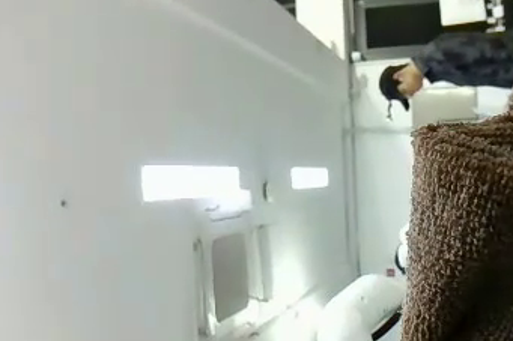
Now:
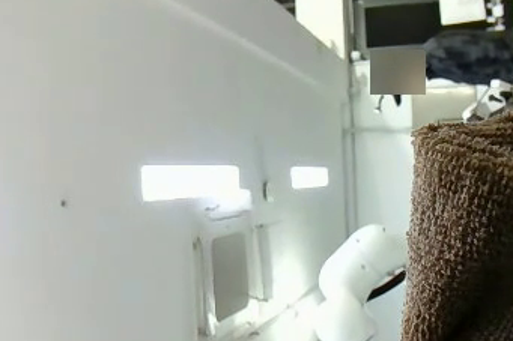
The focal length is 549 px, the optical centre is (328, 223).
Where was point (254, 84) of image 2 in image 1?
[255, 85]
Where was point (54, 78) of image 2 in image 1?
[55, 79]
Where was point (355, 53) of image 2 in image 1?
[356, 53]
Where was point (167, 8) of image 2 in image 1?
[168, 8]
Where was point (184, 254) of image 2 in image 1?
[184, 255]
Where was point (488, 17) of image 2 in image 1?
[488, 18]
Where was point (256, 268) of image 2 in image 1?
[256, 268]
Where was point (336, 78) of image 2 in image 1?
[336, 79]
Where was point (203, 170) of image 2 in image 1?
[203, 170]
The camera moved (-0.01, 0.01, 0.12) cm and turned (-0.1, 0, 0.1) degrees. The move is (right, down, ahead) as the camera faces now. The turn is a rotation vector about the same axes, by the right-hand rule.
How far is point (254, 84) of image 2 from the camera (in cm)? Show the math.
Same point in image 1: (255, 85)
Lens distortion: small
Corrected for the turn = (255, 85) rotated by (0.1, 0, -0.1) degrees = (255, 84)
Disparity in x = 255 − 254 = 1 px, too small to triangulate
Depth by eye ≈ 383.1 cm
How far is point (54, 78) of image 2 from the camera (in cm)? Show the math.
Same point in image 1: (55, 79)
Lens distortion: too large to triangulate
Depth by eye ≈ 196.3 cm
